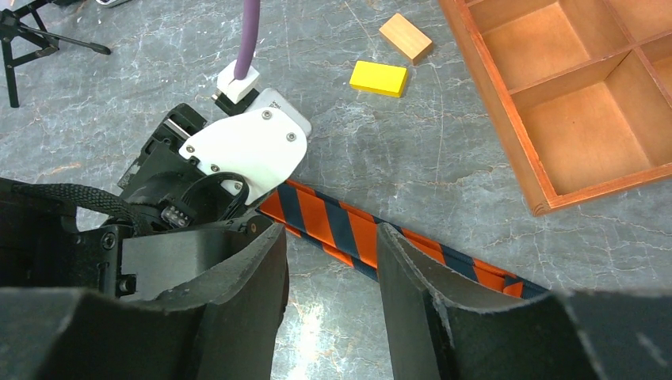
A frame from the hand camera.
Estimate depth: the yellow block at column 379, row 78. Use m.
0.321 m
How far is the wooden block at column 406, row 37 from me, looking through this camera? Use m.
0.320 m
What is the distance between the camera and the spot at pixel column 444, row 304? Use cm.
6.3 cm
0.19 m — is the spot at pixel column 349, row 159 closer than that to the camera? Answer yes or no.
no
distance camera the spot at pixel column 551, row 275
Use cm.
25.6 cm
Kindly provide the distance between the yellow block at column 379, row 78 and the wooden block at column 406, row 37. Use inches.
1.8 in
